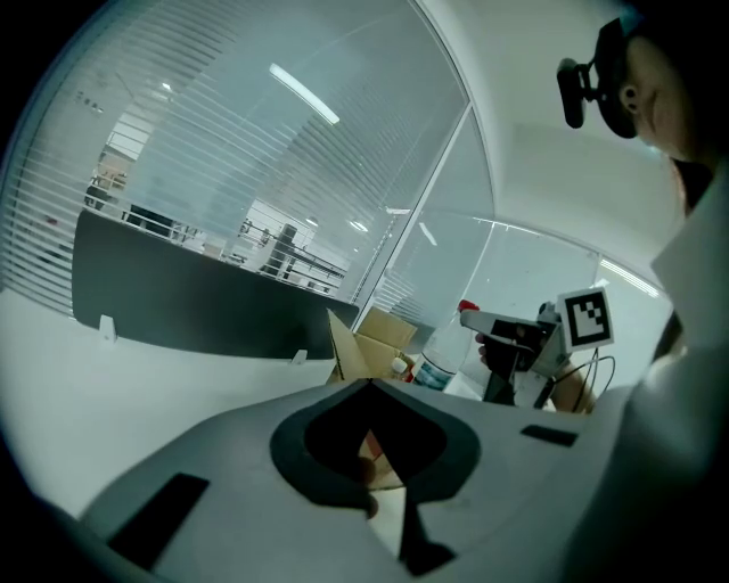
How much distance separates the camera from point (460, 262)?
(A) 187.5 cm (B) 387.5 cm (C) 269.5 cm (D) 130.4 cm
(D)
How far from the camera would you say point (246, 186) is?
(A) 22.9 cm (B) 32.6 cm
(B)
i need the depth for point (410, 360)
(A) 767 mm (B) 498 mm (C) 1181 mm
(B)
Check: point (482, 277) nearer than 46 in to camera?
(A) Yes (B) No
(B)
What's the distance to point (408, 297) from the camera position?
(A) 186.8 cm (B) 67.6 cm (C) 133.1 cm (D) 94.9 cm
(D)
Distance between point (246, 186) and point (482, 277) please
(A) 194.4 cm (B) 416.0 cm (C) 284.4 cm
(A)
